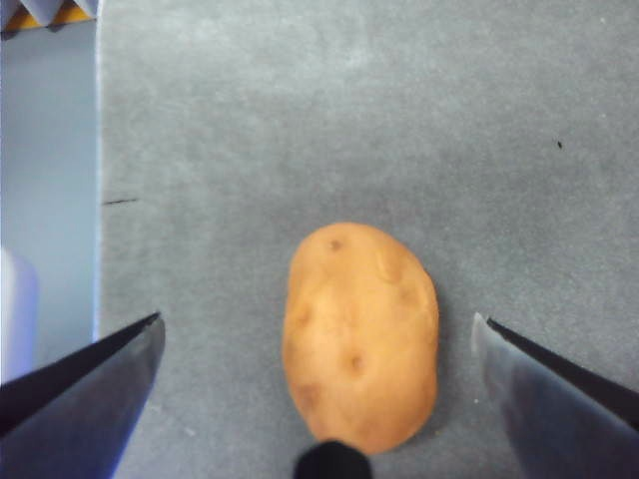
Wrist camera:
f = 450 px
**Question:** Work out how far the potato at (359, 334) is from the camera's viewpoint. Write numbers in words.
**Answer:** Fifteen centimetres.

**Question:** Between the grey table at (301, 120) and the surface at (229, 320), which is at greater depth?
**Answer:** The grey table at (301, 120).

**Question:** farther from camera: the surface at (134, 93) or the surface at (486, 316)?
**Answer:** The surface at (134, 93).

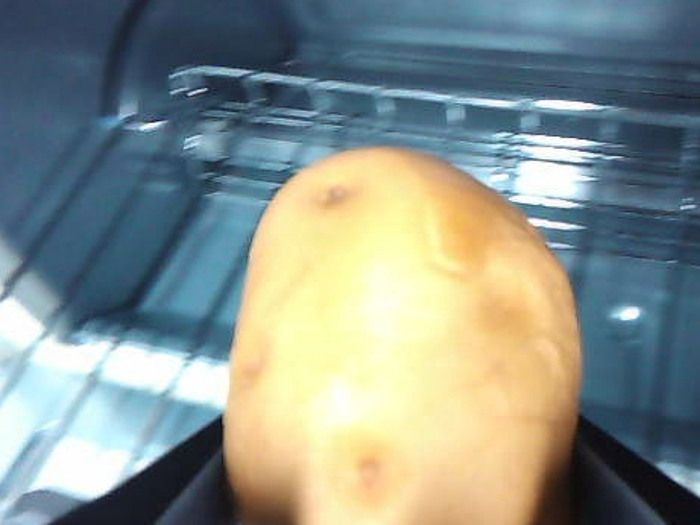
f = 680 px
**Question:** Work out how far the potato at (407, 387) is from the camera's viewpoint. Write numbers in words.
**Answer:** Nine centimetres.

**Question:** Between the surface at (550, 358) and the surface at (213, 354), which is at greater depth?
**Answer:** The surface at (213, 354).

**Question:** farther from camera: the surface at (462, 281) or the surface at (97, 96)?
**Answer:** The surface at (97, 96).

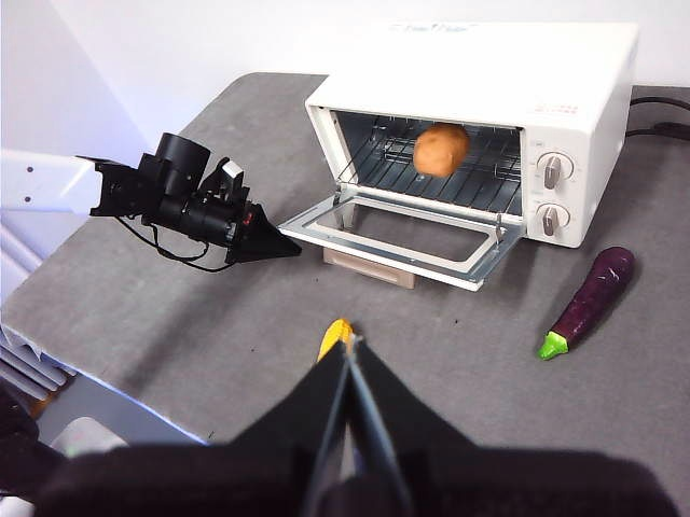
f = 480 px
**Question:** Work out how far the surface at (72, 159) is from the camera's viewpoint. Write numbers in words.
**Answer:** Fifty-one centimetres.

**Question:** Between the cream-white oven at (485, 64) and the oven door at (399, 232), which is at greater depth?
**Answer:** The oven door.

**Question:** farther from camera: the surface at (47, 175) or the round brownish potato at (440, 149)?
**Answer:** The round brownish potato at (440, 149).

